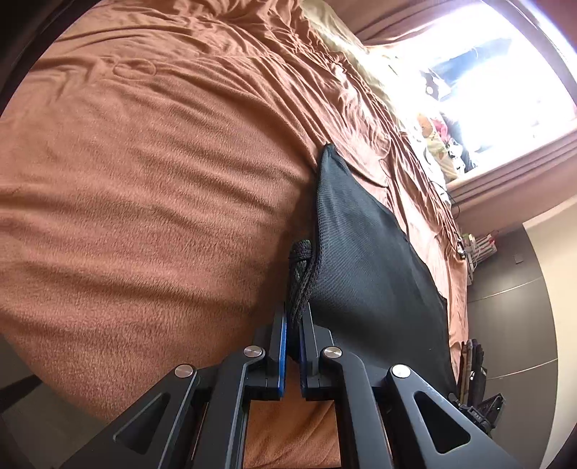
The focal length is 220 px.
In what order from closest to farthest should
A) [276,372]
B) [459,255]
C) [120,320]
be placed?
[276,372]
[120,320]
[459,255]

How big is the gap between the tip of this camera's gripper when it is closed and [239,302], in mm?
40

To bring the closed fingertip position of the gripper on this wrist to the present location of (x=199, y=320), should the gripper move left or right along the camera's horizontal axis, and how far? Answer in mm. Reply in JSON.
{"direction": "left", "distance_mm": 57}

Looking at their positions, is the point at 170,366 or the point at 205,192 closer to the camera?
the point at 170,366

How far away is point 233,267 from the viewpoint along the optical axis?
15.6 cm

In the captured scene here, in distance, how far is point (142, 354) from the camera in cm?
9.6

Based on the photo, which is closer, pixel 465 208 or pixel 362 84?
pixel 362 84

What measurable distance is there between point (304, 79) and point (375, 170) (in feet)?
0.90

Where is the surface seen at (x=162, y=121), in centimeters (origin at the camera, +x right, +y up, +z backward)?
(-11.5, 11.6, -15.0)

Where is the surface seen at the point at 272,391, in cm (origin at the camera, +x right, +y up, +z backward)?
(-0.6, -4.7, -6.3)

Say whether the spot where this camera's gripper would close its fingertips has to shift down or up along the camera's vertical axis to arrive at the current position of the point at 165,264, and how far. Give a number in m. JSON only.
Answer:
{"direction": "up", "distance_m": 0.026}

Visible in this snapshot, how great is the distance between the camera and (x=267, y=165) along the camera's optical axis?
0.21m

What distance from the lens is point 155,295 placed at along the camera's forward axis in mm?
112

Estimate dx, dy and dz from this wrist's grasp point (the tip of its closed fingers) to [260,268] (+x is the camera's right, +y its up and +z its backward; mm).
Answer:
(-23, 20, -41)

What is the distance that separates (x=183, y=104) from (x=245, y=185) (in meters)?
0.11

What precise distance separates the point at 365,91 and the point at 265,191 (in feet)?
2.54

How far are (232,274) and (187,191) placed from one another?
7.2cm

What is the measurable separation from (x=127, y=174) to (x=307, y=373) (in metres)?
0.16

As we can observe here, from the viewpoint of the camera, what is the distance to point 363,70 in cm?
66.0

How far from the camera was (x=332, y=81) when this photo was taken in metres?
0.46

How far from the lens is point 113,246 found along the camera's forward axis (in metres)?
0.10

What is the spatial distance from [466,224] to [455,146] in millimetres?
697

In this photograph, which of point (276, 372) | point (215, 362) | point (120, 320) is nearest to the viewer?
point (276, 372)

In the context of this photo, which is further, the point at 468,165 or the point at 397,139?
the point at 468,165

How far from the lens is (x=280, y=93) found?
0.30 meters

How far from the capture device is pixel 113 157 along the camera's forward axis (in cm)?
11.3

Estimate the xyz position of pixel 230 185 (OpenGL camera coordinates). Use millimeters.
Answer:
(-51, 55, -177)
